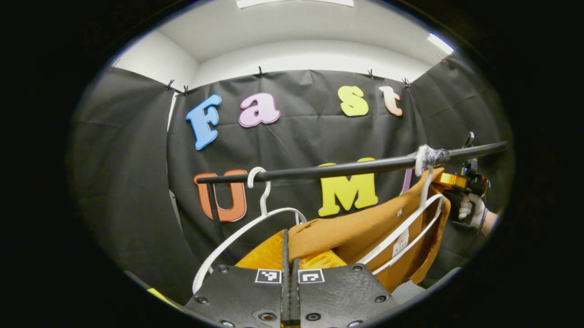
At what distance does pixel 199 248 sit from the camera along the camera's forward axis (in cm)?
57.4

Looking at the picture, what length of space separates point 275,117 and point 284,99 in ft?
0.41

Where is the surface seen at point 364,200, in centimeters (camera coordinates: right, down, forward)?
(34.2, 18.9, 65.6)

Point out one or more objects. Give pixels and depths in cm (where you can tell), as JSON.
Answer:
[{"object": "brown garment", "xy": [365, 232]}, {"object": "white hanger", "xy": [397, 233]}, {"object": "black rail", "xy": [319, 171], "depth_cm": 17.3}]

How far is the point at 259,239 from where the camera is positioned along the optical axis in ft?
1.99

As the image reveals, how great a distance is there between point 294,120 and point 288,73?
1.172 feet

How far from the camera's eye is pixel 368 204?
65.9 cm

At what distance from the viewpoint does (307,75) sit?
67.7 centimetres

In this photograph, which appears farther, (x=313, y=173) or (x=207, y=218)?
(x=207, y=218)

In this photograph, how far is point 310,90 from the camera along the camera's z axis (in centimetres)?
67.3

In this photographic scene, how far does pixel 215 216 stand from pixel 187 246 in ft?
1.80

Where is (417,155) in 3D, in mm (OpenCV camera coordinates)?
(136, -15, 121)

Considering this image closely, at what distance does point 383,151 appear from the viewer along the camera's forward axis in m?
0.68

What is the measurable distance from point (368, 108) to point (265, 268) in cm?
87.5

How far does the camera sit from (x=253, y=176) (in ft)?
0.68

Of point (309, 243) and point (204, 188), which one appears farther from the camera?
point (204, 188)

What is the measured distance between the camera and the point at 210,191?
0.900ft

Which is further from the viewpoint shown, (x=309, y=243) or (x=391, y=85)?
(x=391, y=85)
